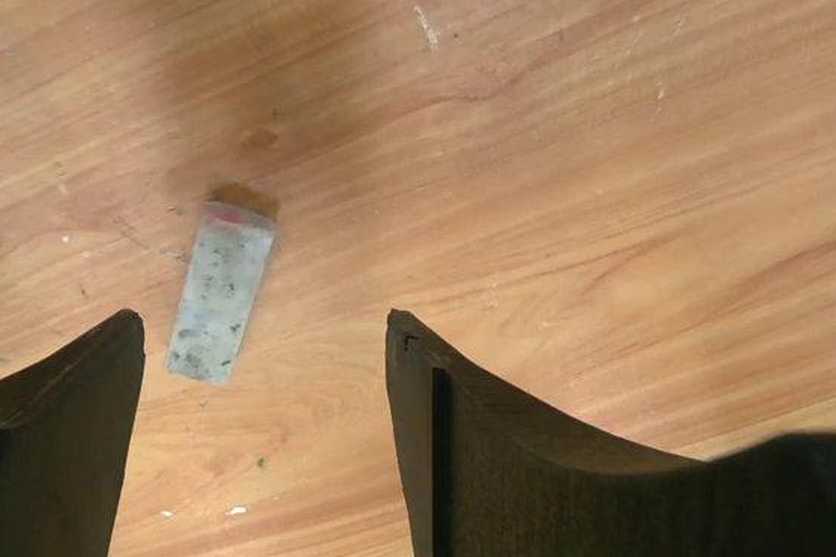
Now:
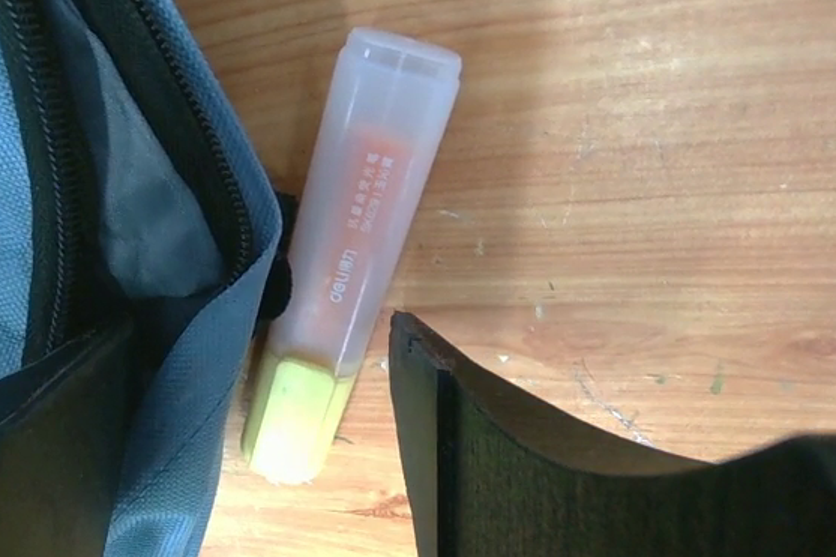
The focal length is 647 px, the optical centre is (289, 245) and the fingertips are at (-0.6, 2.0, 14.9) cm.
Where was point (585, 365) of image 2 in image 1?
[122, 220]
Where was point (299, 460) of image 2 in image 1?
out of view
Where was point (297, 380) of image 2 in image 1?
out of view
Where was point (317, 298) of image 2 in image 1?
out of view
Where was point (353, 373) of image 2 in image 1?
out of view
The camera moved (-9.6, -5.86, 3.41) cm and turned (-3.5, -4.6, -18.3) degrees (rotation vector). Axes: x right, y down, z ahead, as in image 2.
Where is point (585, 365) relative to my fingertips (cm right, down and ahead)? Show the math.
Match in image 1: (122, 220)
Lens distortion: small
Without the rotation = (122, 220) rotated by (3.5, 4.6, 18.3) degrees = (197, 139)
Shift in x = 197 − 585 = -388 px
Pixels from centre = 197 − 289 = -92 px
Depth = (focal length × move right − pixels from centre × move ahead) / shift = (647 × (-9.6) − (-92) × 3.41) / (-388) = (-6211.2 − (-313.72)) / (-388) = -5897.48 / (-388) = 15.2 cm
Right of the camera = (x − centre x) × depth / focal length = (585 − 289) × 15.2 / 647 = 7.0 cm
Down from the camera = (y − centre y) × depth / focal length = (365 − 245) × 15.2 / 647 = 2.8 cm
From the fingertips = (right, down, depth) − fingertips = (7.0, 2.8, 15.2) − (-0.6, 2.0, 14.9) = (7.6, 0.8, 0.3) cm
If I closed now, would that point be between the fingertips? no
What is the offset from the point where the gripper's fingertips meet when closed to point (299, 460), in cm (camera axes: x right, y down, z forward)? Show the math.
Match in image 1: out of view, so can't triangulate
Estimated depth ≈ 16.4 cm
Right of the camera = (x − centre x) × depth / focal length = (299 − 289) × 16.4 / 647 = 0.3 cm
Down from the camera = (y − centre y) × depth / focal length = (460 − 245) × 16.4 / 647 = 5.4 cm
From the fingertips = (right, down, depth) − fingertips = (0.3, 5.4, 16.4) − (-0.6, 2.0, 14.9) = (0.9, 3.4, 1.5) cm
If I closed now, would that point be between the fingertips? no
